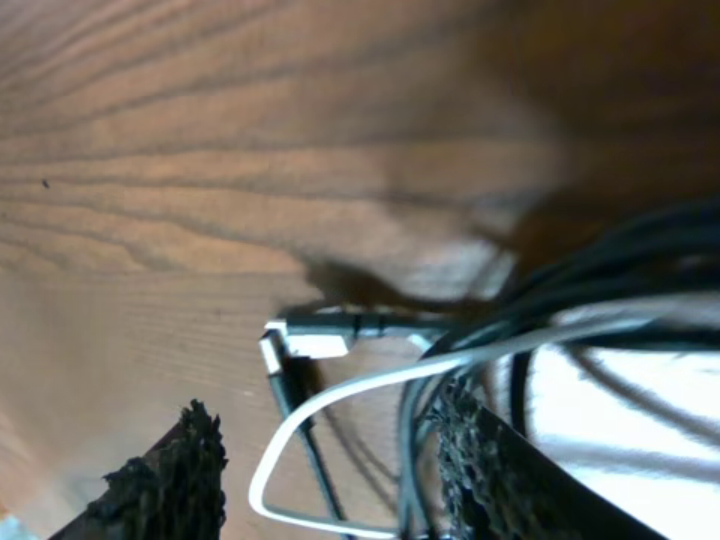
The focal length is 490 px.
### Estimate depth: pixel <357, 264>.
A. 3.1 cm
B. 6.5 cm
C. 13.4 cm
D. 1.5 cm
C

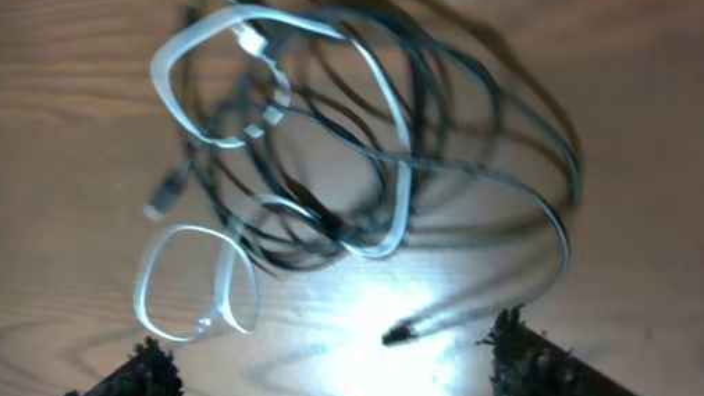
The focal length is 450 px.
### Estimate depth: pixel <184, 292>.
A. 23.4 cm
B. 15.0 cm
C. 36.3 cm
C

